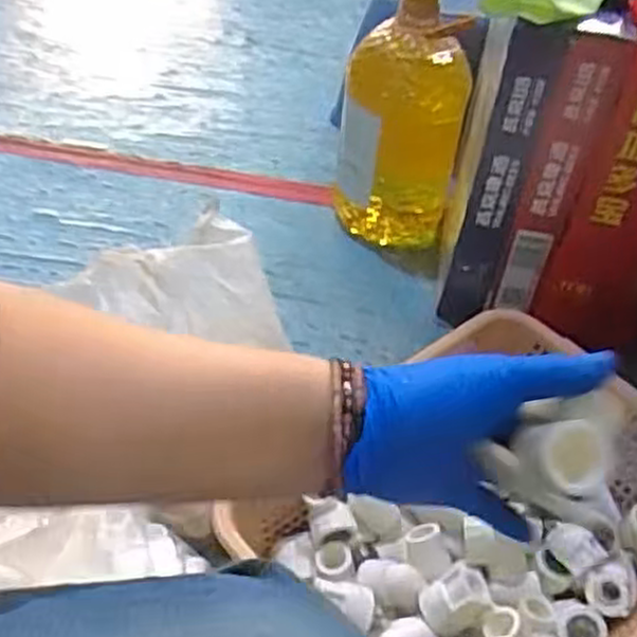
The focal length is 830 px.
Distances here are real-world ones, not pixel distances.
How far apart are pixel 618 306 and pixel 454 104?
1.076 ft

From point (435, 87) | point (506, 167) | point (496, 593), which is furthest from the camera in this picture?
point (435, 87)

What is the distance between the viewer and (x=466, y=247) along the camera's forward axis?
40.32 inches

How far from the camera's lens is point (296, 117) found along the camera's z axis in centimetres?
139.8

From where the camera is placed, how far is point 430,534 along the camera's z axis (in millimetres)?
777

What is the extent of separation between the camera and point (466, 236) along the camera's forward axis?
101.4cm

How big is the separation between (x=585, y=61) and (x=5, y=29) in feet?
3.78

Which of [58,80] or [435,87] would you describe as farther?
[58,80]

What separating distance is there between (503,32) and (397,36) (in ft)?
0.68

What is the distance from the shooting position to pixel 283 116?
4.631 feet

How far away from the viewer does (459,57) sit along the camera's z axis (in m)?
1.05

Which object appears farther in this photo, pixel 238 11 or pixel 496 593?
pixel 238 11

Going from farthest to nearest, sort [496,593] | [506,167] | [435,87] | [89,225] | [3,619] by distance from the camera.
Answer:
[89,225]
[435,87]
[506,167]
[496,593]
[3,619]

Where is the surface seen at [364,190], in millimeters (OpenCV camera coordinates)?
(65, -181, 1177)

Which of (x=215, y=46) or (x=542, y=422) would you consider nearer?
(x=542, y=422)

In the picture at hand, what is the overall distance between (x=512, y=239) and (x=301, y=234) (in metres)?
0.32

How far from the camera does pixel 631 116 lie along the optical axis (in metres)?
0.86

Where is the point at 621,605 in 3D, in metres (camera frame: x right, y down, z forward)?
(0.275, 0.260, 0.753)

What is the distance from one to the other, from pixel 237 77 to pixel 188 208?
1.321 ft

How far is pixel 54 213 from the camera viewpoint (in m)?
1.20

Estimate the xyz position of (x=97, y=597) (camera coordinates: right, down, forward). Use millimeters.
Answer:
(-89, 112, 329)

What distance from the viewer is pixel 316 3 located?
176.4 centimetres

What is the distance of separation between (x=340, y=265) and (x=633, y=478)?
491 millimetres
